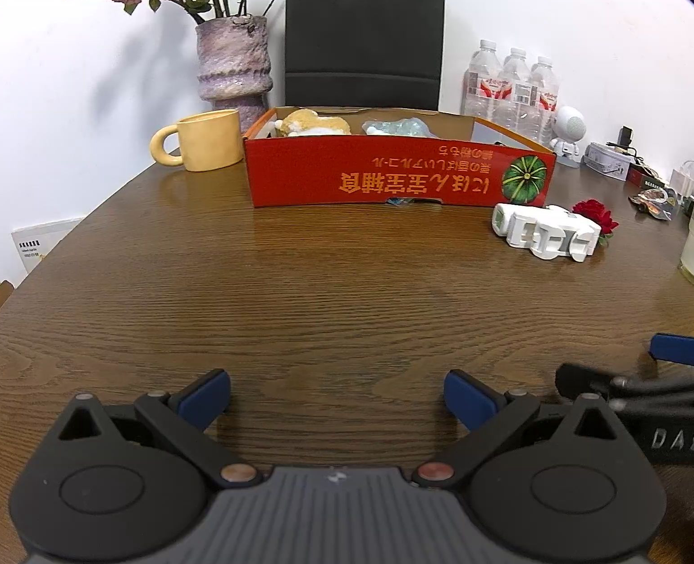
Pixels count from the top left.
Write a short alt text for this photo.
A robot gripper faces a dark wooden table with a red box, a yellow mug and other small items on it.
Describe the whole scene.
A black gripper with blue-tipped fingers reaches over a dark wood-grain table. Towards the back are a yellow mug, a textured vase and an open red box with Japanese writing, with a black chair back behind it. On the right are clear plastic bottles, a white object beside a red flower, and assorted small items.
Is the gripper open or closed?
It is open.
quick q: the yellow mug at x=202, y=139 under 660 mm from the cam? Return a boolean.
true
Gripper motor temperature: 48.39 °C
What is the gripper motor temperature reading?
The gripper motor temperature is 48.39 °C.
